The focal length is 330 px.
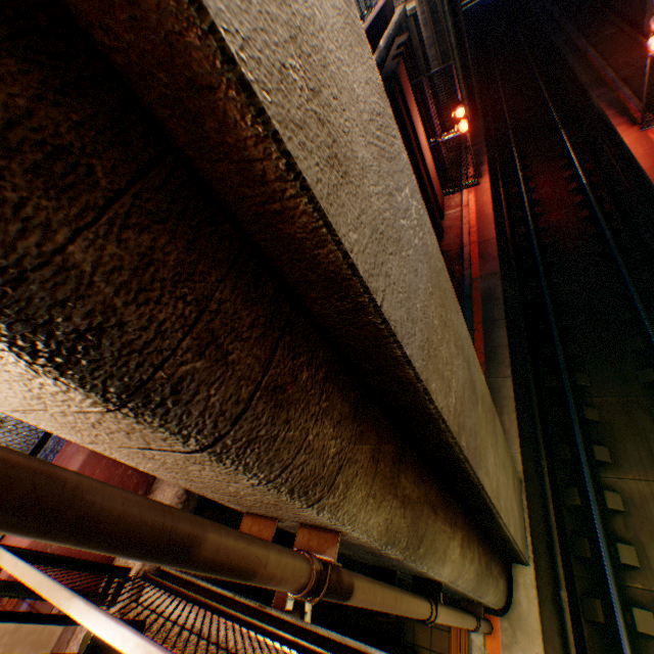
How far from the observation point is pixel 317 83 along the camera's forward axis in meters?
1.31

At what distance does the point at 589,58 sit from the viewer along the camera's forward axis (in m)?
17.0

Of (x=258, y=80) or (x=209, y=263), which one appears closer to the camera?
(x=258, y=80)

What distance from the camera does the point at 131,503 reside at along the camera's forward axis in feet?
3.92

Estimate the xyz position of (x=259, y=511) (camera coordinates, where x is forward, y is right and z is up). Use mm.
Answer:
(2436, -506, -1374)

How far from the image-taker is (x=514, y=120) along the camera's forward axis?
1920 centimetres

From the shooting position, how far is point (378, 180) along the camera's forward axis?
1.79 metres

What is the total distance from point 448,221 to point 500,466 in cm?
1201

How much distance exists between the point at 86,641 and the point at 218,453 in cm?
219

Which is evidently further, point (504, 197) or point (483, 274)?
point (504, 197)

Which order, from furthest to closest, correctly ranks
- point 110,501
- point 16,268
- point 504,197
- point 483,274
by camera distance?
point 504,197
point 483,274
point 110,501
point 16,268

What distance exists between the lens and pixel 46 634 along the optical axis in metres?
2.03

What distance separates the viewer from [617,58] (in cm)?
1574

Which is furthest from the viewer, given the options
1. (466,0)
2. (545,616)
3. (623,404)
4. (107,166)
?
(466,0)

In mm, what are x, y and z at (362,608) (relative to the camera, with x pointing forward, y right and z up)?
(6102, 658, -5253)

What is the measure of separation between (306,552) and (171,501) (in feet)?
5.71

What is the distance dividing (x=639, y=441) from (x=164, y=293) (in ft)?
34.3

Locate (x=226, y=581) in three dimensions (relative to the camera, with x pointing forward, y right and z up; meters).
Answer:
(3.69, -1.13, -2.87)

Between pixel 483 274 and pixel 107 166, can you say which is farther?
pixel 483 274

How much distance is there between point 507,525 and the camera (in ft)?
14.3

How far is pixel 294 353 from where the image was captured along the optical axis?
61.7 inches

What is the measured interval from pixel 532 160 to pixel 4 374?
20.3 m

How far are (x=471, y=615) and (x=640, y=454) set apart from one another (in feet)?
18.5
